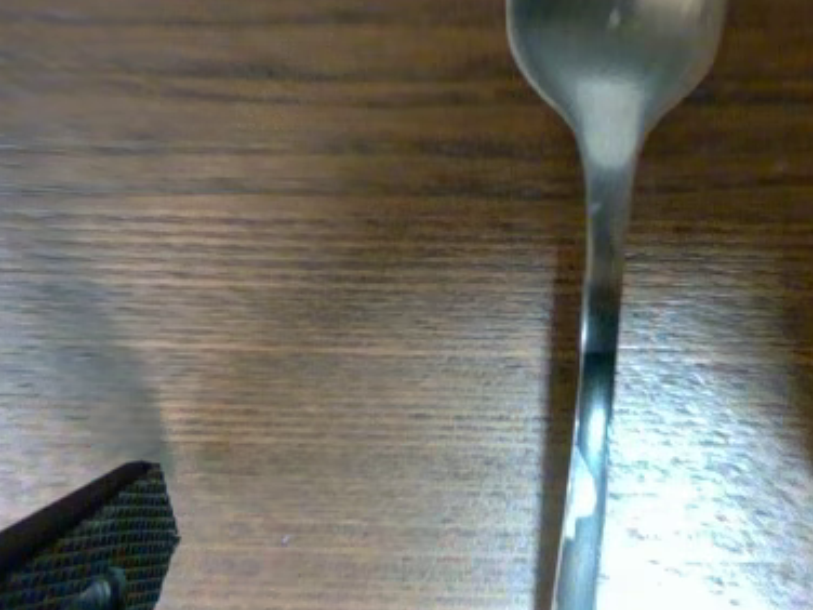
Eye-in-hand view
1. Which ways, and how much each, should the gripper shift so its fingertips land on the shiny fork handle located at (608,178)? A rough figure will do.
right by 13 millimetres; up by 43 millimetres; forward by 7 millimetres
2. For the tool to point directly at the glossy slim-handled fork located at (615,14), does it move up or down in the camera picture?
up
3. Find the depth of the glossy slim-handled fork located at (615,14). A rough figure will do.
around 78 millimetres
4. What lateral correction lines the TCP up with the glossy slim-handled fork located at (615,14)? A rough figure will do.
right by 13 millimetres
